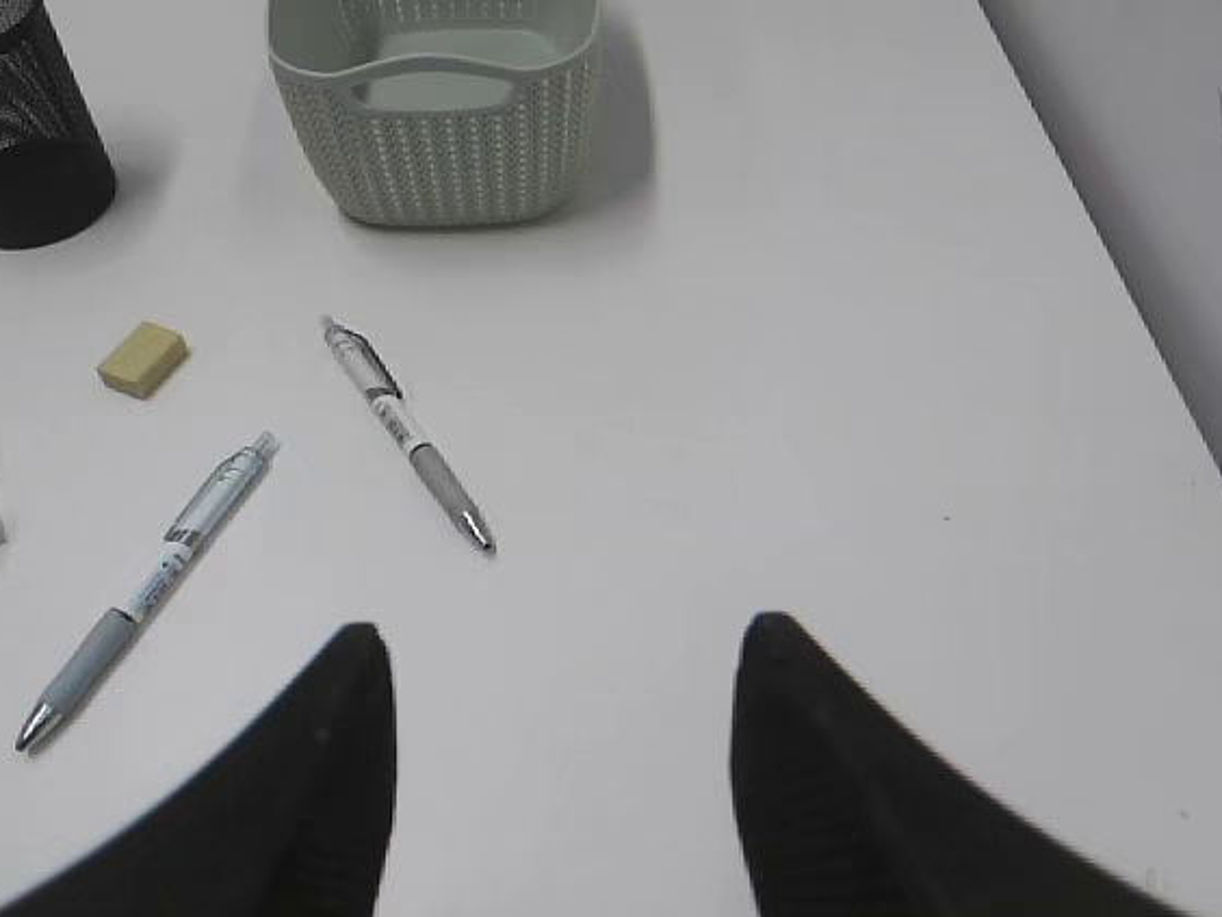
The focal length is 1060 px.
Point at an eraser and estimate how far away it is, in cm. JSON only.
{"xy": [152, 352], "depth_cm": 45.4}
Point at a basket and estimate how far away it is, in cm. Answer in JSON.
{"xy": [440, 113], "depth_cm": 45.3}
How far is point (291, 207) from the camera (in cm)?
52.8
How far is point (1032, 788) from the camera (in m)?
0.346
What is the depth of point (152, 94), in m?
0.588
